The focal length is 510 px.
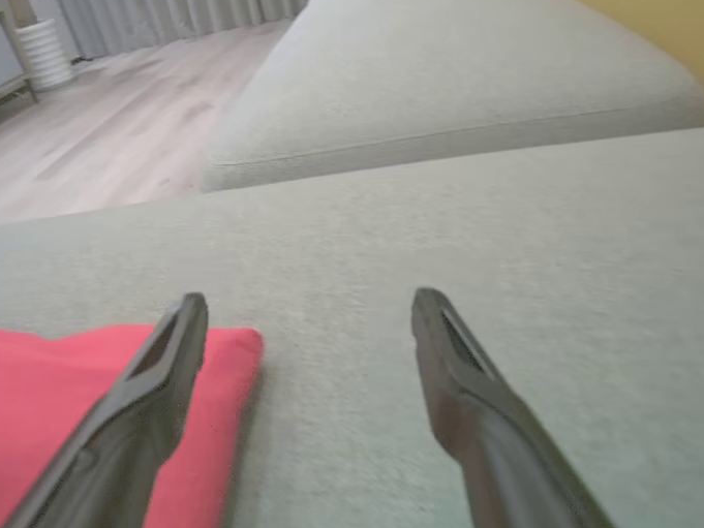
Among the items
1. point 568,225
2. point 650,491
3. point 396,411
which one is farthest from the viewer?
point 568,225

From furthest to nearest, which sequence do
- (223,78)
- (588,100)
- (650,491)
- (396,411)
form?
1. (223,78)
2. (588,100)
3. (396,411)
4. (650,491)

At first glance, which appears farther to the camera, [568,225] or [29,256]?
[29,256]

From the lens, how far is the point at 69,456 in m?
0.066

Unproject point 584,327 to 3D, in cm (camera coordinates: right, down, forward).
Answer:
(9.1, 2.5, 20.9)

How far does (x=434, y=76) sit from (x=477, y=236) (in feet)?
1.201

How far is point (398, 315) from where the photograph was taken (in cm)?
22.6

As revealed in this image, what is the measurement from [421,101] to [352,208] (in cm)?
27.2

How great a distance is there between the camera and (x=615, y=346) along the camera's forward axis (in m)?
0.198

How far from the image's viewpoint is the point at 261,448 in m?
0.180

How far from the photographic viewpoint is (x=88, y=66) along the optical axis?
3.382m

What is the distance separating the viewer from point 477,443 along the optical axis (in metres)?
0.076

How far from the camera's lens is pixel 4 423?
160 millimetres

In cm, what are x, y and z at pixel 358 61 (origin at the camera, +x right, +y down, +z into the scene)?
(0.7, -26.2, 66.3)

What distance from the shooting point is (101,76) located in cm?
296.5

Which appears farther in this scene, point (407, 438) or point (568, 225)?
point (568, 225)

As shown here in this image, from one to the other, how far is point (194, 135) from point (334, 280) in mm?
1621

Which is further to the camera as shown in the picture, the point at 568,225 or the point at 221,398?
the point at 568,225

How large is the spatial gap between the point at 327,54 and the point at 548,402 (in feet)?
2.136

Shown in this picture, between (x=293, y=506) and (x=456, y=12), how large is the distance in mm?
798

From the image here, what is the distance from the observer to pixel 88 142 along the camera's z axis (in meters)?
1.884

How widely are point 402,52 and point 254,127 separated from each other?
0.218 meters

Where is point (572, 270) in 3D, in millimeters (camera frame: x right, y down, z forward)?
(98, 3, 237)
